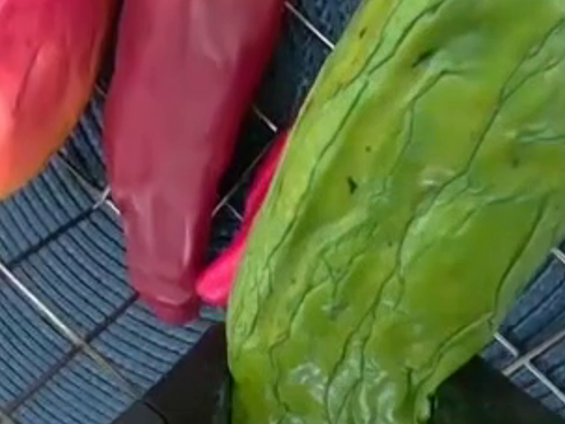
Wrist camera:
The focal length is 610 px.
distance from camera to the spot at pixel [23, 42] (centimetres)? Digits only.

13.0

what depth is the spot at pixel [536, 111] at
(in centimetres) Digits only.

6.8

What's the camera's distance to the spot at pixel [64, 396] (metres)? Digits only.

0.216

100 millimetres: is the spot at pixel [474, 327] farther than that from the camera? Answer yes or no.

No

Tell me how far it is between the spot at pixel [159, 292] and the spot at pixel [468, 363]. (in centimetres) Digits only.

10.1

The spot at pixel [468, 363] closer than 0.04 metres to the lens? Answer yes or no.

No

